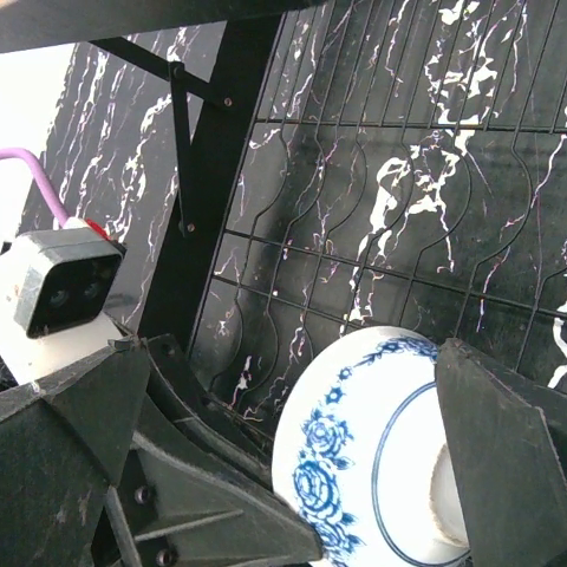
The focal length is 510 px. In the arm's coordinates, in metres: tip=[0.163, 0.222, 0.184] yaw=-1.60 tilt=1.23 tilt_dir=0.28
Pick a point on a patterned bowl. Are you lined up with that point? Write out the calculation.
Patterned bowl: pixel (360, 457)
Where the gripper would land if lowered vertically: (393, 364)
Offset right in the image ≈ -0.009 m
Offset up in the image ≈ -0.034 m
Image right, in the arm's axes = (cos(yaw), sin(yaw)) = (cos(-1.60), sin(-1.60)) = (-0.029, -1.000)
Image up, in the arm's axes = (-sin(yaw), cos(yaw)) = (1.000, -0.029)
Move = offset right · image right + offset up · image up = -0.009 · (-0.029, -1.000) + (-0.034) · (1.000, -0.029) = (-0.034, 0.010) m
New position = tip + move = (0.163, 0.222) + (-0.034, 0.010) = (0.129, 0.232) m
Distance to move = √((-0.034)² + 0.010²) = 0.035 m
Lined up (within 0.02 m)? 0.035 ≥ 0.02, so no
